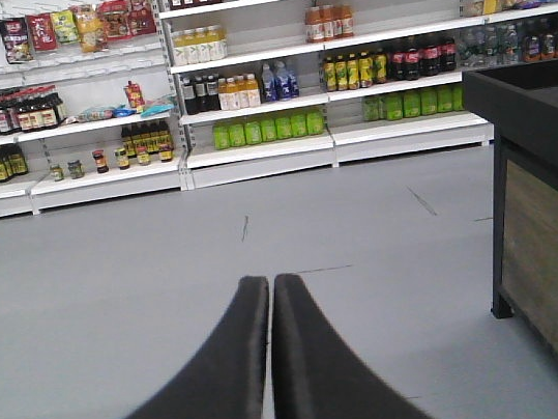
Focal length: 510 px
Operator: Taking depth into account, what's the distance between the spot at pixel (556, 213) and the spot at pixel (366, 280)? I need it in cm. Digits only.
Robot: 81
Operator: I'm wondering how far the spot at pixel (451, 380) is from the spot at pixel (432, 46). I need it in cm. Digits only.
Robot: 218
Operator: Estimate the camera's range to the spot at pixel (366, 280). I need it in cm. Digits only.
Robot: 189
Operator: Where along the depth axis is the spot at pixel (340, 359), counting from the camera? I need it in cm. Digits only.
Robot: 8
Operator: Identify whichever of the spot at pixel (556, 213) and the spot at pixel (434, 116) lies farther from the camera.
Robot: spot at pixel (434, 116)
